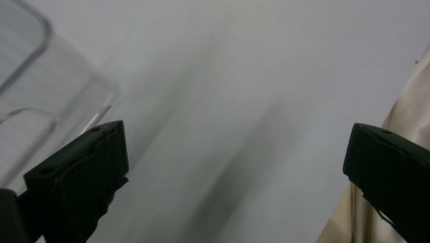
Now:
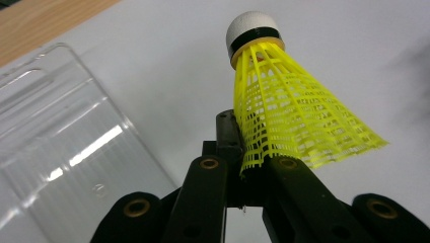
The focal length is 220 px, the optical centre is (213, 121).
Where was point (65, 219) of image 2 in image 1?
out of view
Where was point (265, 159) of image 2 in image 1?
on the gripper
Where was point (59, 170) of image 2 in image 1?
out of view
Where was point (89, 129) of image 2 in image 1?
out of view
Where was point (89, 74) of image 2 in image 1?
out of view
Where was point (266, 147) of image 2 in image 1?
moved
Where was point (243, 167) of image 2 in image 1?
moved
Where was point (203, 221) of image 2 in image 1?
on the gripper
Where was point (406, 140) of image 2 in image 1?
out of view
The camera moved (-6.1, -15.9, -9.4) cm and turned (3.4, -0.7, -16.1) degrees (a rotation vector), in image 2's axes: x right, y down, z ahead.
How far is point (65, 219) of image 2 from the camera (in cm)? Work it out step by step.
Same point in image 1: out of view, so can't triangulate
Depth ≈ 24.6 cm
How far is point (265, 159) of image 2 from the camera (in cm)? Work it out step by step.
Same point in image 1: it moves with the camera, so can't triangulate
Depth ≈ 8.1 cm
